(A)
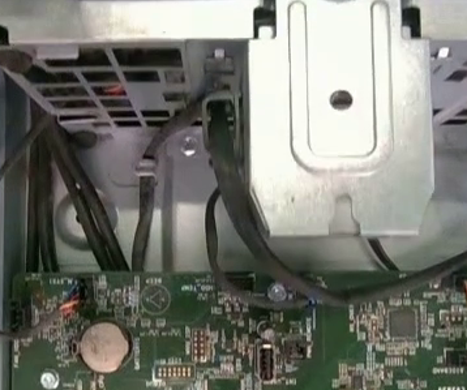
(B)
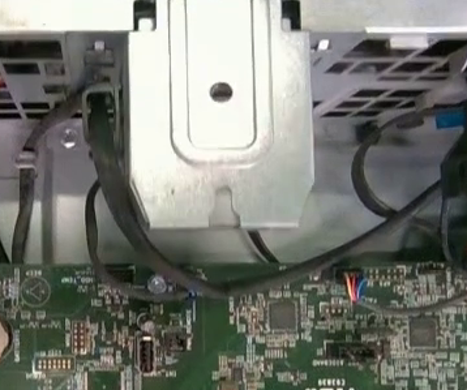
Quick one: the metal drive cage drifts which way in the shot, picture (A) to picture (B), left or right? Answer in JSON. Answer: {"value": "left"}
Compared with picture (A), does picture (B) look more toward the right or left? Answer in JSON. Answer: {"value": "right"}
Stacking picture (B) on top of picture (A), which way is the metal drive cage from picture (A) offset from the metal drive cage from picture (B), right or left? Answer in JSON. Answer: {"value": "right"}
